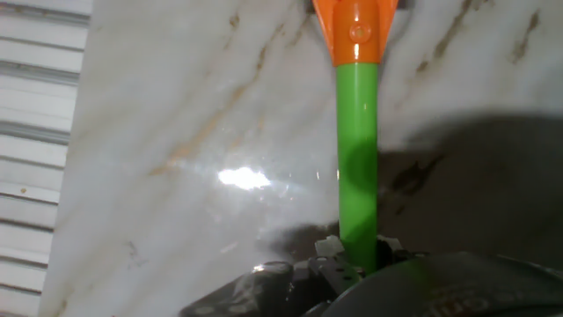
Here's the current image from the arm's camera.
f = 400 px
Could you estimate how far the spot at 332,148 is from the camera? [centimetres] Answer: The depth of the spot at 332,148 is 29.2 centimetres.
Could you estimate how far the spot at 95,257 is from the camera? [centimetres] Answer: The depth of the spot at 95,257 is 29.2 centimetres.
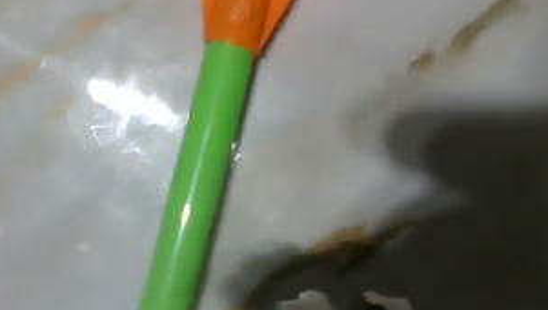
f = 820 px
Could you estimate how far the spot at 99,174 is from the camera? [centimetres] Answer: The depth of the spot at 99,174 is 33.6 centimetres.
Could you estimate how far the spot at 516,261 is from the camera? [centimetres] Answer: The depth of the spot at 516,261 is 34.4 centimetres.
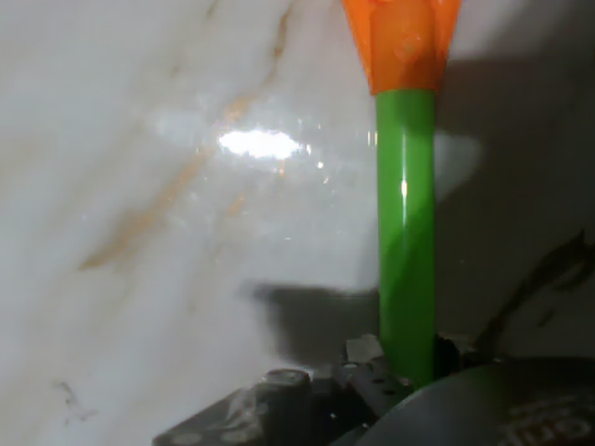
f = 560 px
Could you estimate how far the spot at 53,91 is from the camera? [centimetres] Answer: The depth of the spot at 53,91 is 24.2 centimetres.
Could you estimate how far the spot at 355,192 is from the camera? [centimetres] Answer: The depth of the spot at 355,192 is 23.8 centimetres.
